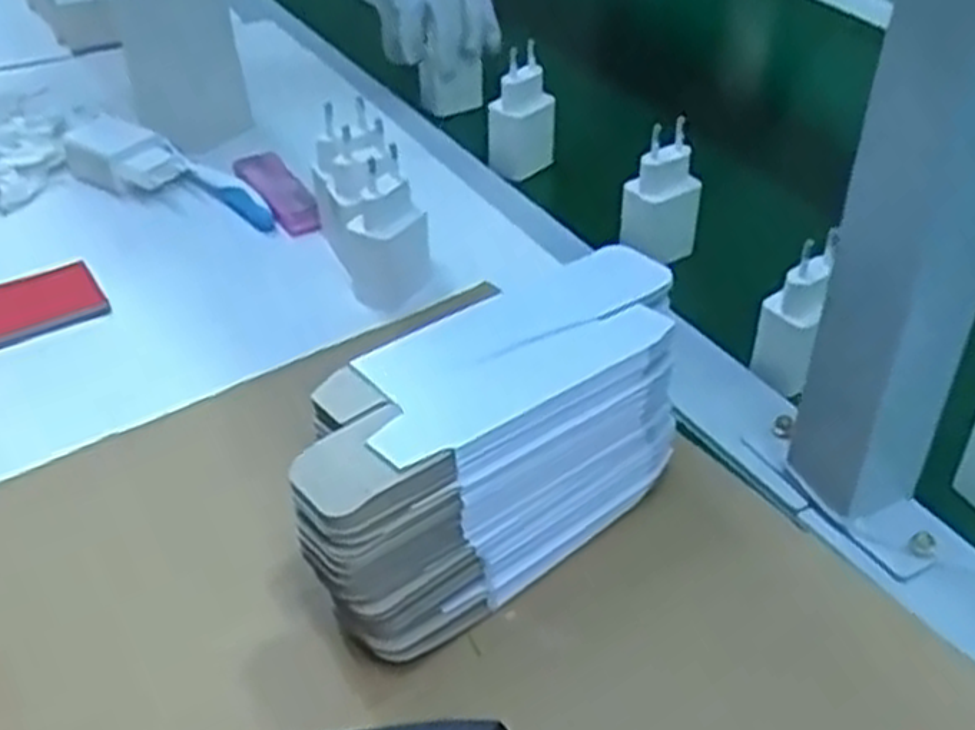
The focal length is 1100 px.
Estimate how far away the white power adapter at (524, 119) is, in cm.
69.0
